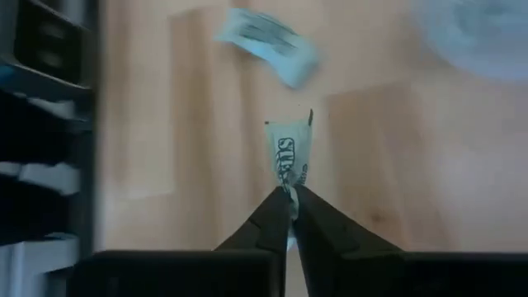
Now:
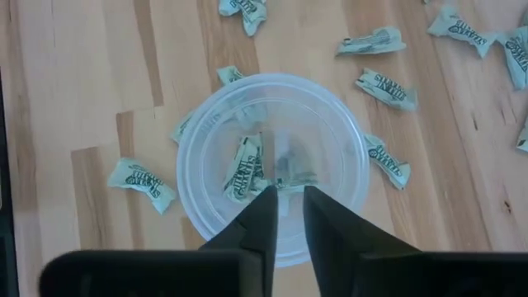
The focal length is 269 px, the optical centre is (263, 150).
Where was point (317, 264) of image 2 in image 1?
on the gripper
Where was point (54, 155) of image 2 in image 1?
[152, 31]
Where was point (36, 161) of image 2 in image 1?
[133, 41]
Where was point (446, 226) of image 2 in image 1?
out of view
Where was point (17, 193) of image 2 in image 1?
[112, 81]
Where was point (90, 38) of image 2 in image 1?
out of view
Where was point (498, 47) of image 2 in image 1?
out of view
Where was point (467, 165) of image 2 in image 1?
out of view
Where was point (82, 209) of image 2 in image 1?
[180, 96]
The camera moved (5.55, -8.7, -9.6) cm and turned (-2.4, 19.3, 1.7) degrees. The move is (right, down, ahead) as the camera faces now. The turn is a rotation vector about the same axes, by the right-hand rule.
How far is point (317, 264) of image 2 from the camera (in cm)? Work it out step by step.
In image 1: it moves with the camera, so can't triangulate
Estimated depth ~ 8.6 cm
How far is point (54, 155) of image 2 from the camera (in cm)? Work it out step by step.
In image 1: (152, 31)
Lens distortion: small
Corrected for the turn = (152, 31) rotated by (2.4, -19.3, -1.7) degrees = (13, -8)
Shift in y = -8 - 155 = -163 px
Pixels from centre = -8 - 150 = -158 px
Depth = (focal length * move down - pixels from centre * move ahead) / shift = (269 * (-8.7) - (-158) * (-9.6)) / (-163) = (-2340.3 - 1516.8) / (-163) = -3857.1 / (-163) = 23.7 cm
